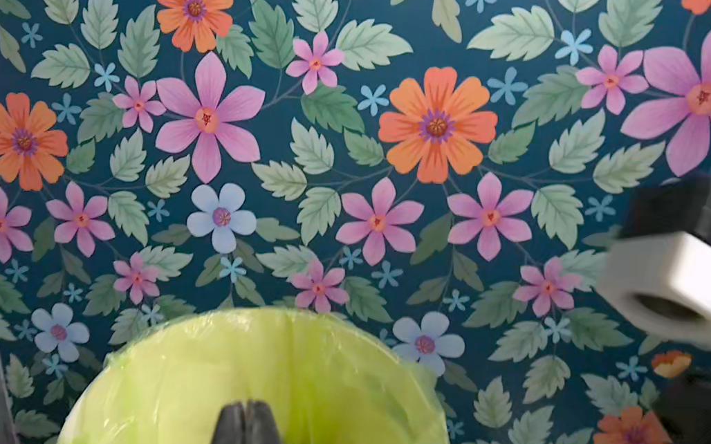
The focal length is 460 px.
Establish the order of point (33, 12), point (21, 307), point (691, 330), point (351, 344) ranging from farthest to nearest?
point (21, 307) > point (33, 12) > point (351, 344) > point (691, 330)

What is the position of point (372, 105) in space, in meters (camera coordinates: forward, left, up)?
(0.520, -0.015, 0.122)

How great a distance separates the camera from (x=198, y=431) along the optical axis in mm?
458

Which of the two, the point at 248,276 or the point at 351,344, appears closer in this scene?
the point at 351,344

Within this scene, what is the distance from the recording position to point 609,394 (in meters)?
0.664

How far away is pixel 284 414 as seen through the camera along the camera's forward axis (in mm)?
475

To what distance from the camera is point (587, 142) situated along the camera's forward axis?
1.791 ft

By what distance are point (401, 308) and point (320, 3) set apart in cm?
35.6

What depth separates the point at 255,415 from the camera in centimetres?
9.0

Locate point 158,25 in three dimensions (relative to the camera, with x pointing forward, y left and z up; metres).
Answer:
(0.476, 0.223, 0.209)

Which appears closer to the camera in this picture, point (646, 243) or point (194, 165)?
point (646, 243)

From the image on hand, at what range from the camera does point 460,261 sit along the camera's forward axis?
59.4cm

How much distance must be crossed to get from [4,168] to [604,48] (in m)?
0.707

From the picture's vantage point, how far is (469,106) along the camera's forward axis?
52.6 cm

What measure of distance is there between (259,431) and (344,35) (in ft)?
1.521

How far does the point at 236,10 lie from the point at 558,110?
0.355m

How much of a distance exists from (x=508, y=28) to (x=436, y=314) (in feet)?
1.045

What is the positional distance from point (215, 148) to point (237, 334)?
0.683 ft

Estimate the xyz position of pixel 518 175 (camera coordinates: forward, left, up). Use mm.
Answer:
(557, -170, 51)

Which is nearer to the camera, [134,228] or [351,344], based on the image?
[351,344]

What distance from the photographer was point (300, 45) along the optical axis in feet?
1.620

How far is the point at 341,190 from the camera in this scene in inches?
21.91

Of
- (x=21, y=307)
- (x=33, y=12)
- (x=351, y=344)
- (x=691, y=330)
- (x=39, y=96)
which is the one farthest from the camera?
(x=21, y=307)
